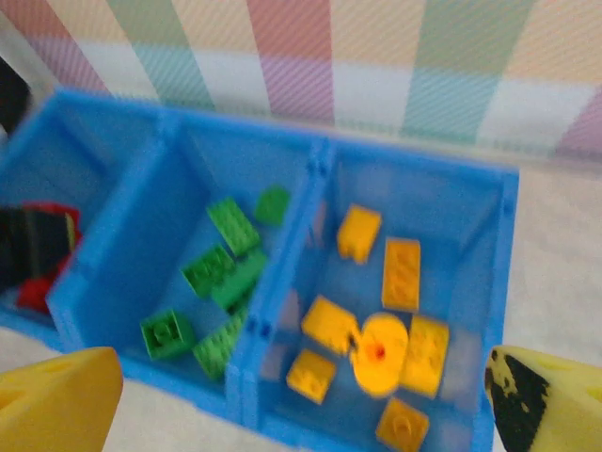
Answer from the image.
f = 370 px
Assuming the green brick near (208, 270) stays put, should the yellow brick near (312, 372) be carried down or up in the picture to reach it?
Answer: up
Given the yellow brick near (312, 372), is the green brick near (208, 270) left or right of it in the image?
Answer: left
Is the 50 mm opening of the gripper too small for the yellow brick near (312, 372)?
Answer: nope
